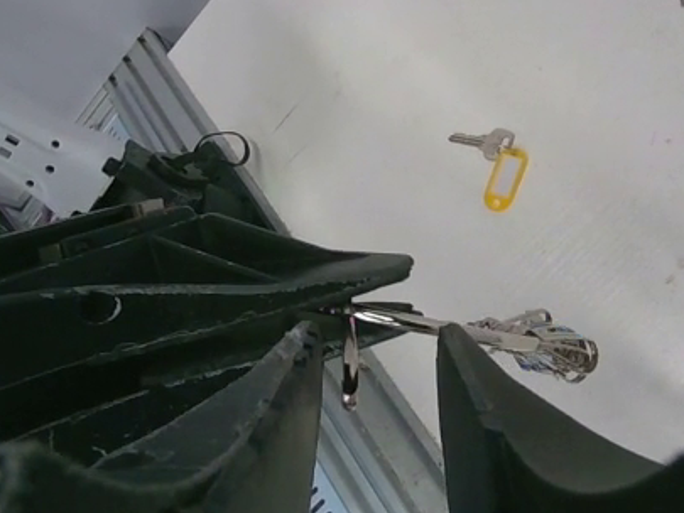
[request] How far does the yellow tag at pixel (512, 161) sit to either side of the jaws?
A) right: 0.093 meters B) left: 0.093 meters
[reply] A
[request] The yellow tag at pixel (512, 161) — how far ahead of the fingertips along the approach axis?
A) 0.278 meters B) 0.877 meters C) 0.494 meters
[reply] A
